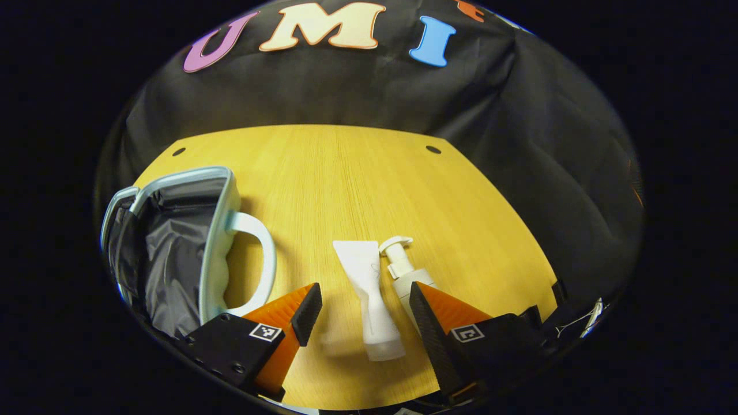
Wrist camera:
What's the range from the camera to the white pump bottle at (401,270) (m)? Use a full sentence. The picture puts the white pump bottle at (401,270) at a depth of 0.191m.
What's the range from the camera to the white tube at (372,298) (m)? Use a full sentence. The picture puts the white tube at (372,298) at a depth of 0.162m.
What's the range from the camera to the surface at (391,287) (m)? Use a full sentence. The picture puts the surface at (391,287) at a depth of 0.198m.
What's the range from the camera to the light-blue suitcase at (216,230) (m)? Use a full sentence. The picture puts the light-blue suitcase at (216,230) at a depth of 0.138m.
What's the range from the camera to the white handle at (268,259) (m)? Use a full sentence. The picture puts the white handle at (268,259) at a depth of 0.141m.
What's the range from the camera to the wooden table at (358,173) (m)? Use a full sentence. The picture puts the wooden table at (358,173) at a depth of 0.356m.
